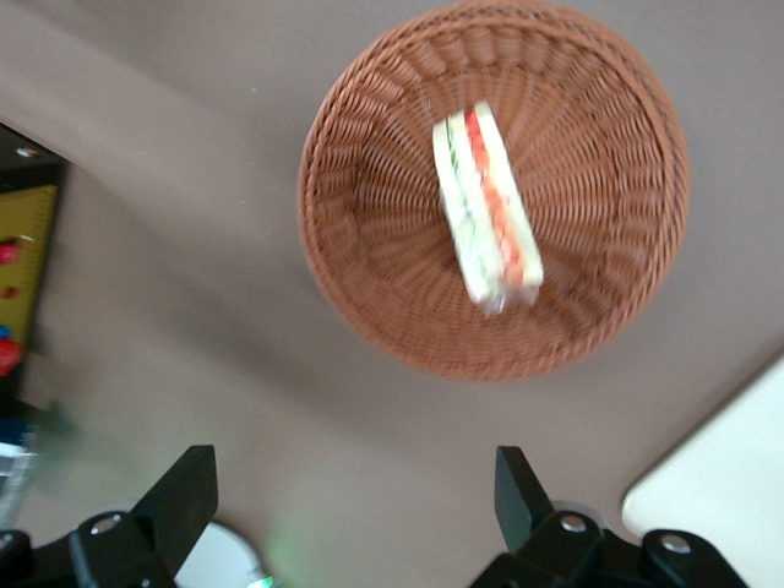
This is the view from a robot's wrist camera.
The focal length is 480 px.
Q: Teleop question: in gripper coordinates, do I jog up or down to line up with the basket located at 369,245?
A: up
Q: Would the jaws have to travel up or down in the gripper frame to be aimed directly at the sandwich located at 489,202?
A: up
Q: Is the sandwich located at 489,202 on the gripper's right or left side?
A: right
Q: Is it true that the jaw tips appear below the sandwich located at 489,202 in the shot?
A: yes
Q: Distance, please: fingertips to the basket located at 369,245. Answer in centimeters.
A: around 28.7 cm
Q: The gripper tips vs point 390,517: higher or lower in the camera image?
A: higher
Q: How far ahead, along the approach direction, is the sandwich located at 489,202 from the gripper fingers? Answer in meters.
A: around 0.179 m
